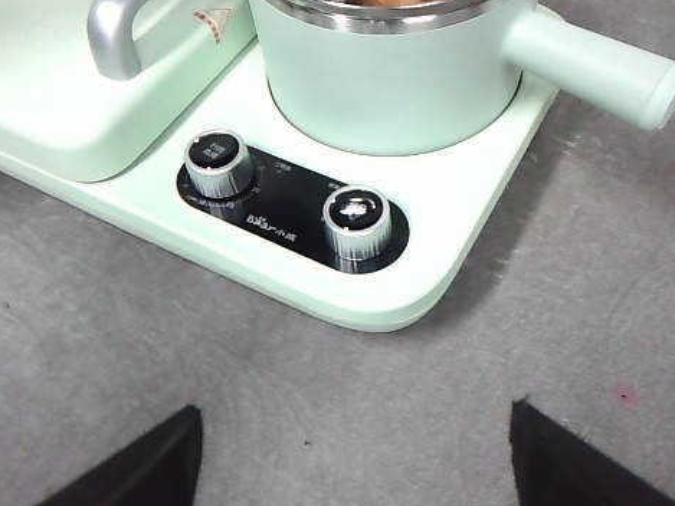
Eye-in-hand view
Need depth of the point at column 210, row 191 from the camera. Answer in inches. 13.5 in
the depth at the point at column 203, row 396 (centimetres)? 34.6 cm
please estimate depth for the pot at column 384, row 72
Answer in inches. 12.3 in
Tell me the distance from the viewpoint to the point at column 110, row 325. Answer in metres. 0.376 m
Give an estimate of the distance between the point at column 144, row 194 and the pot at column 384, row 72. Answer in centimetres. 14.5 cm
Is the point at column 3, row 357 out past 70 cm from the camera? no
